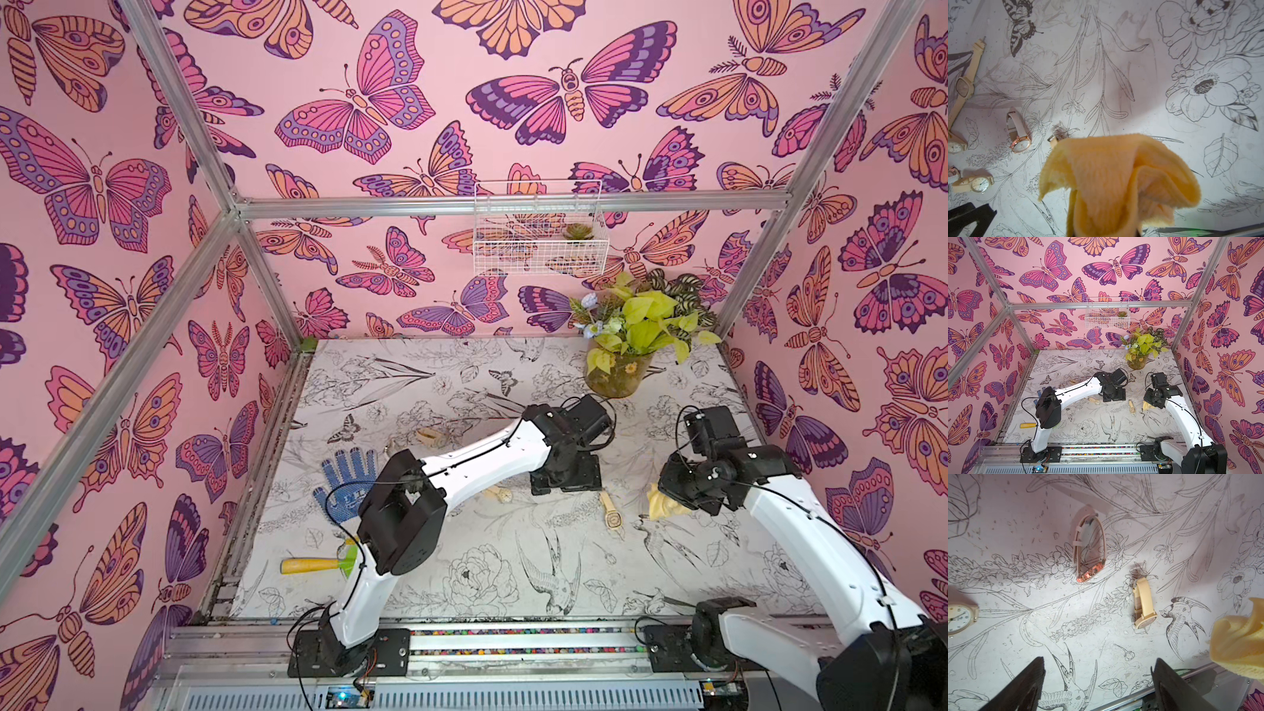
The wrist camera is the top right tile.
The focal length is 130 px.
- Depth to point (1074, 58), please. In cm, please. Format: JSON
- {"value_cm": 19.9}
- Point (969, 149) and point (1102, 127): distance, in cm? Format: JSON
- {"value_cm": 29.7}
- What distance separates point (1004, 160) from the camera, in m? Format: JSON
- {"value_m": 0.266}
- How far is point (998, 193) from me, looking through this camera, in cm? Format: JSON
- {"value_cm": 28.8}
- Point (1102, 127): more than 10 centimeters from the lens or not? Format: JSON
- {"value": true}
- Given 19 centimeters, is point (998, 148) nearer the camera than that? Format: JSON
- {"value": false}
